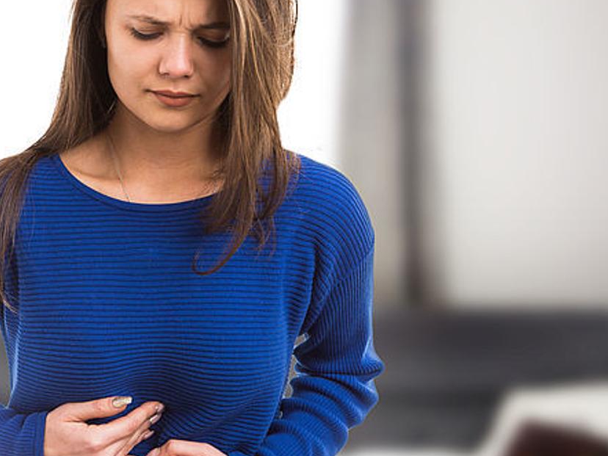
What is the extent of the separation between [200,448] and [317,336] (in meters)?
0.12

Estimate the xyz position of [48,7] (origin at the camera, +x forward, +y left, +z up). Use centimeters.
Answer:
(188, 52, 45)

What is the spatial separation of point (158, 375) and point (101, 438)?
56 millimetres

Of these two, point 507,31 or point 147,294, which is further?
point 507,31

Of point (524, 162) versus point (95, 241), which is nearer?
point (95, 241)

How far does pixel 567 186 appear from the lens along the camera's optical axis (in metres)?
2.15

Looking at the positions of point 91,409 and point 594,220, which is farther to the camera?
point 594,220

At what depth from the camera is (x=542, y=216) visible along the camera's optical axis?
2.15 meters

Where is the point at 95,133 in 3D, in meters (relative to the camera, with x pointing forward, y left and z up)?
(0.66, 0.15, 0.07)

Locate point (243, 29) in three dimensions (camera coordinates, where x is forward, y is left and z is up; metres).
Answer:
(0.57, 0.04, 0.12)

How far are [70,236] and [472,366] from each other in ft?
5.22

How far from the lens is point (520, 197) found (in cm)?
214

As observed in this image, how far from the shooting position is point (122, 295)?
62 centimetres

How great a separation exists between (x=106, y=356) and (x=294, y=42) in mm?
248

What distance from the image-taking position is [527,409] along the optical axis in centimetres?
209

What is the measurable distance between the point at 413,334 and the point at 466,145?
1.45ft

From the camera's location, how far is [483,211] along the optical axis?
83.3 inches

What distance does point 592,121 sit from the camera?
214 centimetres

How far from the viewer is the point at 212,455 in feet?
2.07

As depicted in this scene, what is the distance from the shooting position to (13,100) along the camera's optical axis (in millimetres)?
1924

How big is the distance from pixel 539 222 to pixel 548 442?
1.63 ft
